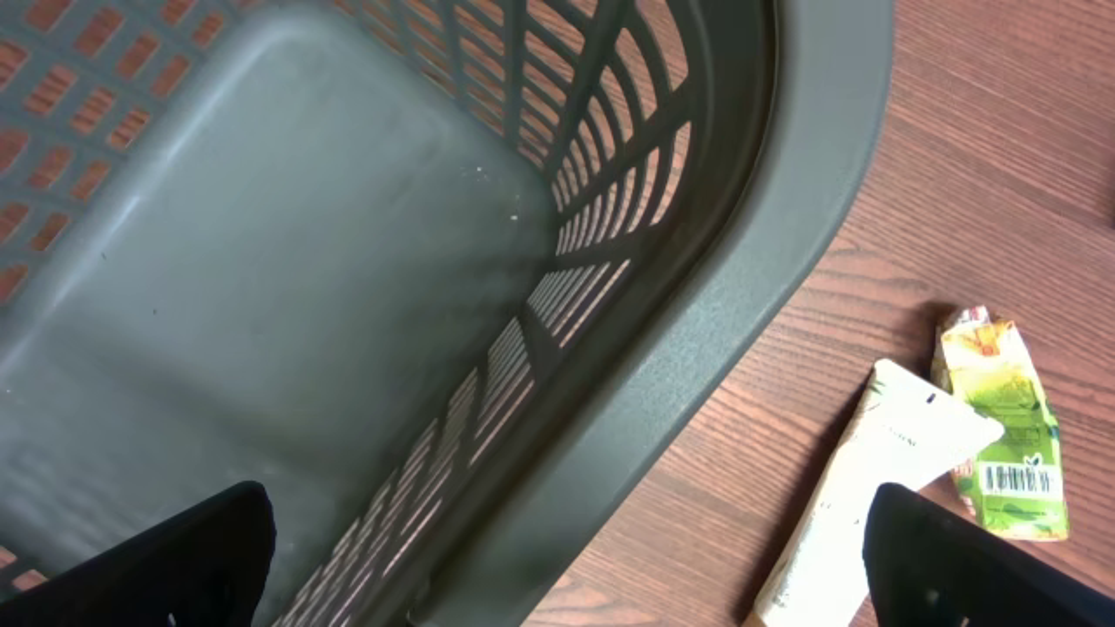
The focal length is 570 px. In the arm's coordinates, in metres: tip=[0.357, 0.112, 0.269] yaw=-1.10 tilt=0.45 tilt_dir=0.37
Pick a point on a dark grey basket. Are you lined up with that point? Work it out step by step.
Dark grey basket: pixel (767, 263)
Spot straight below the gripper: (555, 515)
Offset right in the picture ≈ 0.033 m
Offset up in the picture ≈ 0.043 m
Picture right, in the arm's axes = (cos(yaw), sin(yaw)) = (cos(-1.10), sin(-1.10)) = (0.454, -0.891)
Picture up, in the arm's axes = (-sin(yaw), cos(yaw)) = (0.891, 0.454)
Move = offset right · picture right + offset up · picture up = 0.033 · (0.454, -0.891) + 0.043 · (0.891, 0.454) = (0.053, -0.010) m
Goal = tip + move = (0.357, 0.112) + (0.053, -0.010) = (0.410, 0.102) m
Length of the move = √(0.053² + (-0.010)²) = 0.054 m
Lined up (within 0.02 m)? 0.054 ≥ 0.02, so no
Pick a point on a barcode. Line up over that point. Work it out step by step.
Barcode: pixel (1011, 476)
Spot straight below the gripper: (555, 515)
Offset right in the picture ≈ 0.292 m
Offset up in the picture ≈ -0.064 m (measured parallel to the ground, though from here the point appears above the landing spot)
Picture right, in the arm's axes = (cos(yaw), sin(yaw)) = (cos(-1.10), sin(-1.10)) = (0.454, -0.891)
Picture up, in the arm's axes = (-sin(yaw), cos(yaw)) = (0.891, 0.454)
Move = offset right · picture right + offset up · picture up = 0.292 · (0.454, -0.891) + (-0.064) · (0.891, 0.454) = (0.076, -0.289) m
Goal = tip + move = (0.357, 0.112) + (0.076, -0.289) = (0.433, -0.177) m
Length of the move = √(0.076² + (-0.289)²) = 0.299 m
Already lined up (within 0.02 m)? 0.299 ≥ 0.02, so no
